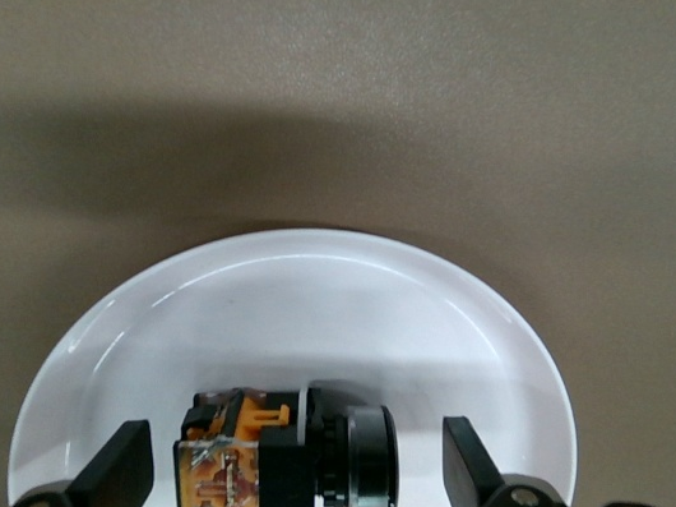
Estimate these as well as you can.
Fingertips to the orange switch @ (288, 462), what's the distance?
approx 19 millimetres
which direction should the robot hand go, and how much, to face the white plate @ (301, 296) straight on
The move is 2 millimetres right and 44 millimetres up.
